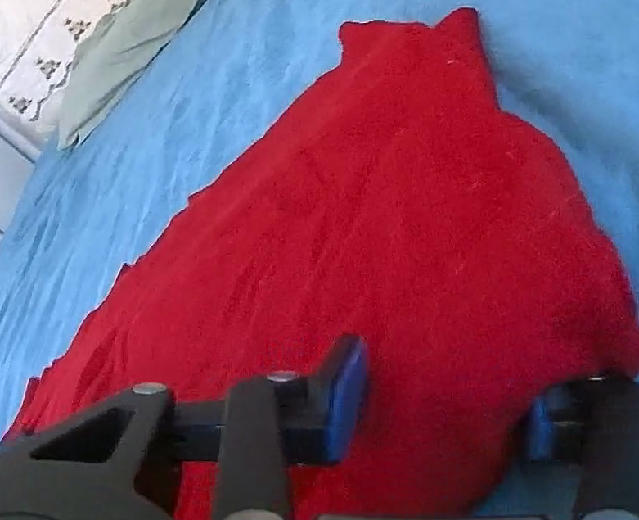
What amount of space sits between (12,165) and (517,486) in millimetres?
2048

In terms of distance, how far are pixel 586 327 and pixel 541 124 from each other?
0.10 metres

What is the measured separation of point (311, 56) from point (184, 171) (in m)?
0.14

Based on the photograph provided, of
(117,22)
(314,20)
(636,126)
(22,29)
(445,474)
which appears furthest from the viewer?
(22,29)

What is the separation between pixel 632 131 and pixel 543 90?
4.5 centimetres

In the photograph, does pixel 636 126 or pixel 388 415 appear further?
pixel 636 126

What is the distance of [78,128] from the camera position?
4.072ft

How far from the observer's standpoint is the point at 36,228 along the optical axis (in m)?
1.02

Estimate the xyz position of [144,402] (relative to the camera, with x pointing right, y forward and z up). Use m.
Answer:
(-0.028, 0.092, -0.022)

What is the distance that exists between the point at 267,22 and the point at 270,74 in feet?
0.49

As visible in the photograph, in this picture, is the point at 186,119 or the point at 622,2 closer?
the point at 622,2

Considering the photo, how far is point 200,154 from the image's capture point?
1.487ft

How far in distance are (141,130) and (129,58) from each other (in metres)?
0.54

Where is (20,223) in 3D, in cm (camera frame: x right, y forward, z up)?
(-64.6, 120.2, 6.6)

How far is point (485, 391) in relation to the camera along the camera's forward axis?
0.380 feet

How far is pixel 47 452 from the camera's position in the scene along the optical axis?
0.259ft

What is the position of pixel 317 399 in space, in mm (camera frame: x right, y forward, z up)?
(-1, 101, -23)

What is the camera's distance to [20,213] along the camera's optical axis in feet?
4.11

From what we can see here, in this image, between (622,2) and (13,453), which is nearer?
(13,453)

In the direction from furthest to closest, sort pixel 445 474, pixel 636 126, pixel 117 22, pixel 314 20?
pixel 117 22, pixel 314 20, pixel 636 126, pixel 445 474

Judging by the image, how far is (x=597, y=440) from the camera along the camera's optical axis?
0.242 feet

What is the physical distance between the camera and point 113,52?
120.4cm

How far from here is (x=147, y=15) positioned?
115.8 cm
